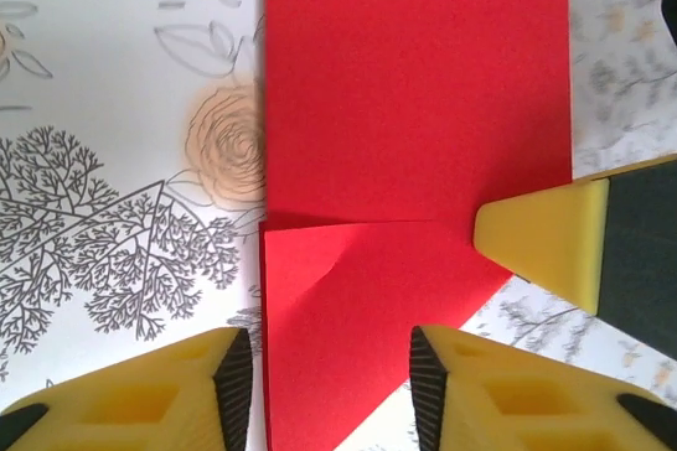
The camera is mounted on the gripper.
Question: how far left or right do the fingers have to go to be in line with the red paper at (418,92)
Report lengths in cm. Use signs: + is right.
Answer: 3.0

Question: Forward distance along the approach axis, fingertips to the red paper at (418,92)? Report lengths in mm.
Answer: 84

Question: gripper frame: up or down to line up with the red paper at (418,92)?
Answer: up

